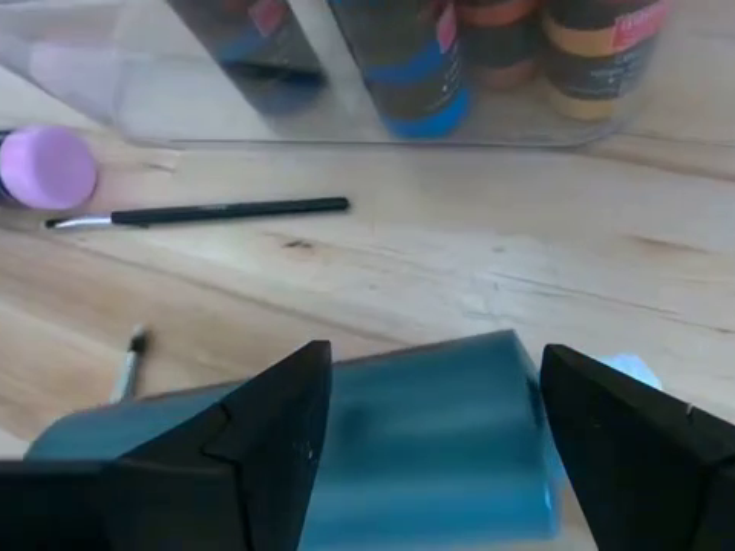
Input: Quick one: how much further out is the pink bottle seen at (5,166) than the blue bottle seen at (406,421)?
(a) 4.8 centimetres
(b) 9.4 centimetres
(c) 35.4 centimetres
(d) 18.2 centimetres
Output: (b)
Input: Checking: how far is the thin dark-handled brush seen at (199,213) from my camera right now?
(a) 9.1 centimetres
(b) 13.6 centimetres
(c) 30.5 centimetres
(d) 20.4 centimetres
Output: (d)
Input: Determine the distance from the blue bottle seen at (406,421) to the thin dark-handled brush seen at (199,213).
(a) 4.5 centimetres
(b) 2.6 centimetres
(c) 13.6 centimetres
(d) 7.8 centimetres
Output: (c)
